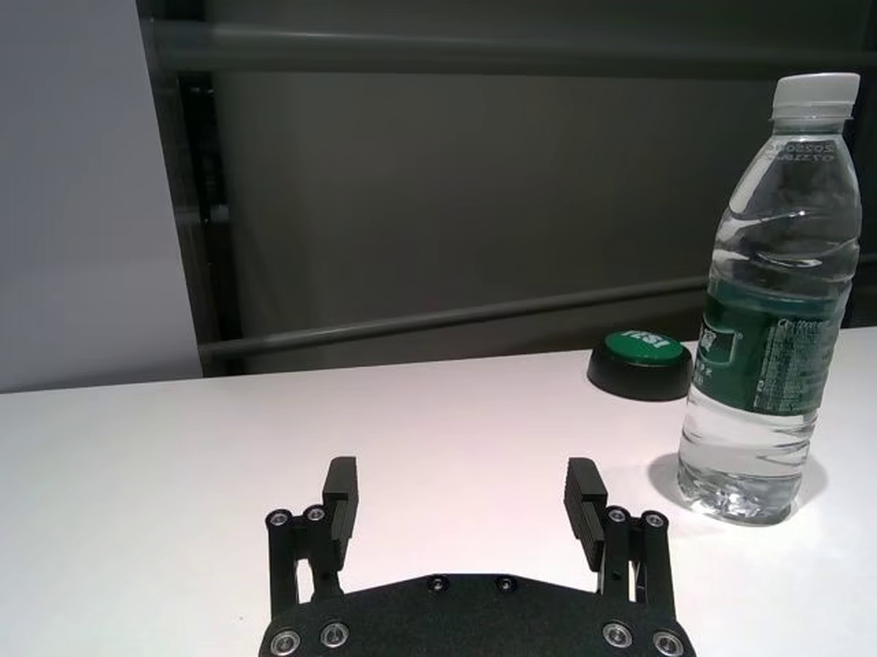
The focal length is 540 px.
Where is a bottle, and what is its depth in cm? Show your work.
Location: (768, 315)
Edges: (734, 522), (819, 74)
Span in the image = √((819 - 734)² + (522 - 74)²) = 456 px
Actual span ≈ 22.8 cm
Distance = focal length · actual span / span in the image = 540 · 22.8 / 456 = 27.0 cm
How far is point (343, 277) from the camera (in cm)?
92.8
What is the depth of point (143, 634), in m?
0.234
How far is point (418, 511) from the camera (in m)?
0.311
